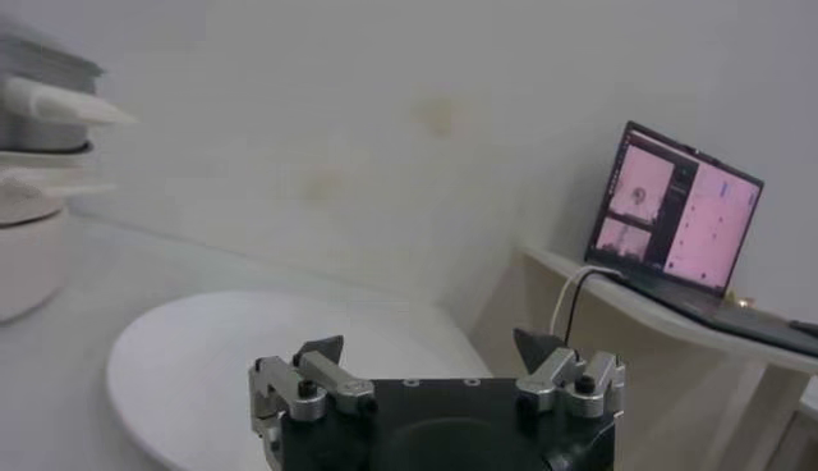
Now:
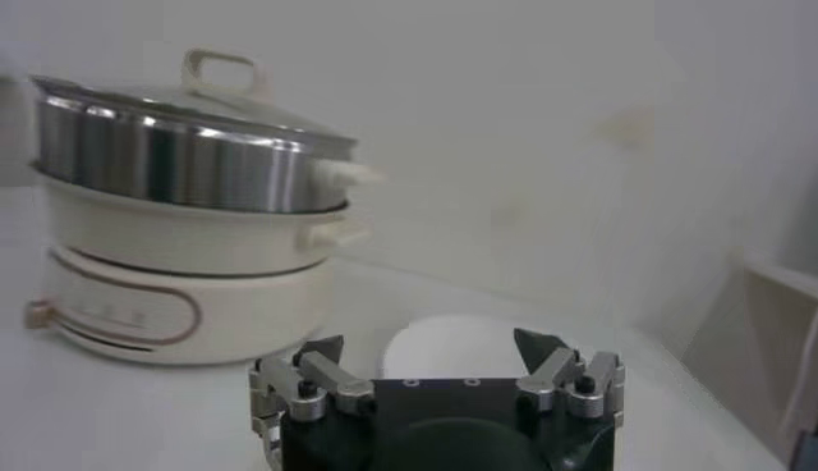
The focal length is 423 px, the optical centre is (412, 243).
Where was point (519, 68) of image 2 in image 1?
[333, 36]
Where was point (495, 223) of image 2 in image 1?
[302, 198]
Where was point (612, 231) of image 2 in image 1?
[417, 213]
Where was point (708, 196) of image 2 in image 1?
[498, 187]
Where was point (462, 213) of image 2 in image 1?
[266, 184]
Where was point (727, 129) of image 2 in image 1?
[515, 129]
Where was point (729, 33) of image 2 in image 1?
[519, 43]
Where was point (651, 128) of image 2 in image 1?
[454, 118]
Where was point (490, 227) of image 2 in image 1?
[296, 202]
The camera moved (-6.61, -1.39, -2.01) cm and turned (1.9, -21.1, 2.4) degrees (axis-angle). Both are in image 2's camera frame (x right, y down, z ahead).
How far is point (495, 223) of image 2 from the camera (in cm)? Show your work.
Match in image 1: (302, 198)
Lens distortion: small
Without the rotation = (302, 198) rotated by (-1.9, 21.1, -2.4) degrees = (459, 215)
Parallax in x = 459 - 495 = -36 px
Pixels from centre = 459 - 412 = 47 px
Depth = (focal length * move right - pixels from centre * move ahead) / parallax = (423 * (-6.61) - 47 * (-2.01)) / (-36) = (-2796.03 - (-94.47)) / (-36) = -2701.56 / (-36) = 75.0 cm
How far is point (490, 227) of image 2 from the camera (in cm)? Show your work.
Match in image 1: (296, 202)
Lens distortion: small
Without the rotation = (296, 202) rotated by (-1.9, 21.1, -2.4) degrees = (453, 219)
Parallax in x = 453 - 490 = -37 px
Pixels from centre = 453 - 412 = 41 px
Depth = (focal length * move right - pixels from centre * move ahead) / parallax = (423 * (-6.61) - 41 * (-2.01)) / (-37) = (-2796.03 - (-82.41)) / (-37) = -2713.62 / (-37) = 73.3 cm
